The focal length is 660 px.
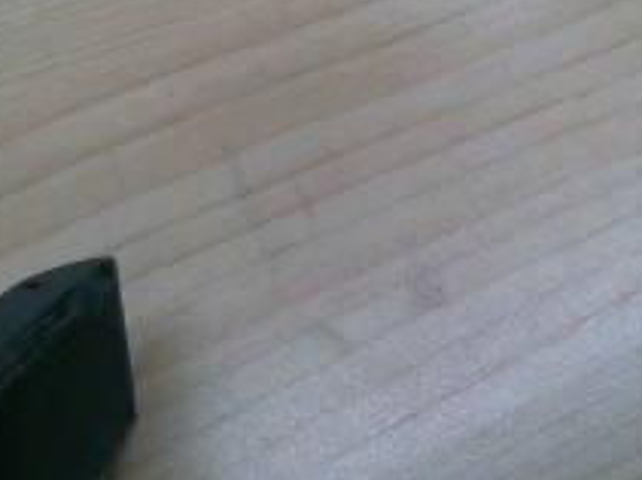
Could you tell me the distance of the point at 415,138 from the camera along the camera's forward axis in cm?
11.6

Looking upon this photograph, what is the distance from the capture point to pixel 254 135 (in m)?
0.119

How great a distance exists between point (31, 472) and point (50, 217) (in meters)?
0.056

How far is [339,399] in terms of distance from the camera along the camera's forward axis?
97 mm

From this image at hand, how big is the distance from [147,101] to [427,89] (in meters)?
0.052

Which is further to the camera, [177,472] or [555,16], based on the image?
[555,16]

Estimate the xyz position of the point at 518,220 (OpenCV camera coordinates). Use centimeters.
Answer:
(3.3, -0.3, 10.7)

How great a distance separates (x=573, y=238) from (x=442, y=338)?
28 mm

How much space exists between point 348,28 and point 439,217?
45 millimetres

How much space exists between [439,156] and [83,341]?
0.066m

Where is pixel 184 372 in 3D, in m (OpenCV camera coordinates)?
(-0.020, 0.020, 0.101)

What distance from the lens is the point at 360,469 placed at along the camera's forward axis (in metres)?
0.092

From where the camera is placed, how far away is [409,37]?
0.416ft

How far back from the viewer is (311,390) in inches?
3.87

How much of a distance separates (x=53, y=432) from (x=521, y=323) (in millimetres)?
66

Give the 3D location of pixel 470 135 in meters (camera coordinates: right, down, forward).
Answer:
(0.027, -0.019, 0.116)

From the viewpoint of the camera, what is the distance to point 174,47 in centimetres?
13.1

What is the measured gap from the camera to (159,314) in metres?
0.106

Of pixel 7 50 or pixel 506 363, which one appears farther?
pixel 7 50

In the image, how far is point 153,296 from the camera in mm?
107
